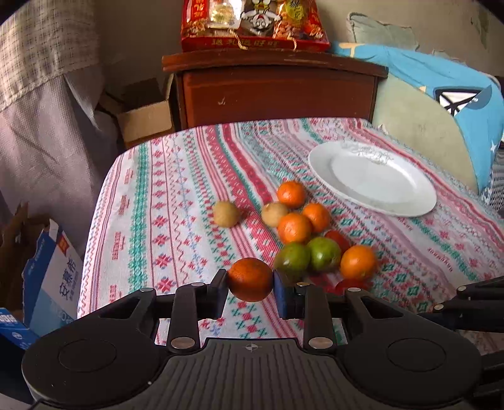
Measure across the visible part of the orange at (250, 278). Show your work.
True size ≈ 2.8 cm
Endpoints: (250, 257), (250, 301)
Size in the image = 301 − 257 = 44 px
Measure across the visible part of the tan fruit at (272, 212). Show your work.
True size ≈ 2.6 cm
Endpoints: (264, 223), (281, 203)
Size in the image = √((281 − 264)² + (223 − 203)²) = 26 px
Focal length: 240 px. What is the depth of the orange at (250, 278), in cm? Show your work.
Distance = focal length × true size / size in the image = 240 × 2.8 / 44 = 15.3 cm
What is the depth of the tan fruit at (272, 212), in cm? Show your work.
Distance = focal length × true size / size in the image = 240 × 2.6 / 26 = 24.0 cm
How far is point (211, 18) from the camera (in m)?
0.418
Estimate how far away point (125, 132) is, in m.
0.455
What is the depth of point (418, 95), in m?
0.361
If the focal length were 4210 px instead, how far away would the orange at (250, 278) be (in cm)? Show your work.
Distance = focal length × true size / size in the image = 4210 × 2.8 / 44 = 267.9 cm
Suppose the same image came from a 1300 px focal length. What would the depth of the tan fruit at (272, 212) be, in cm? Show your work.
Distance = focal length × true size / size in the image = 1300 × 2.6 / 26 = 130.0 cm
